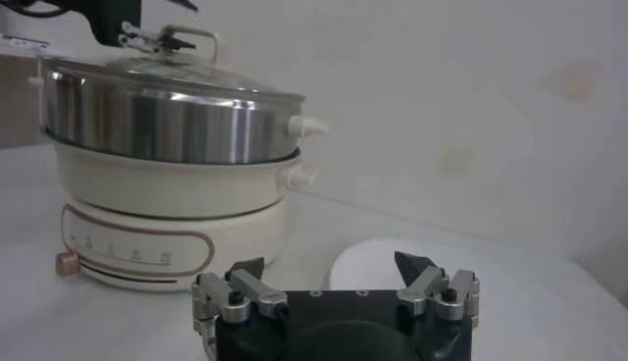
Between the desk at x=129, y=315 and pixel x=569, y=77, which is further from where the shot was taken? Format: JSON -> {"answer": "pixel x=569, y=77"}
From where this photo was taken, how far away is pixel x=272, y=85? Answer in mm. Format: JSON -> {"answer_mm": 712}
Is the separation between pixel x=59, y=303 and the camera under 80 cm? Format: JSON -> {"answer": true}
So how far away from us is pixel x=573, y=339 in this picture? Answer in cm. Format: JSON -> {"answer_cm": 37.8}
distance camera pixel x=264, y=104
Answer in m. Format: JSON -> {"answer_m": 0.332}
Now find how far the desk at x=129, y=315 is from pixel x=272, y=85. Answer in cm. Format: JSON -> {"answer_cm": 53.8}
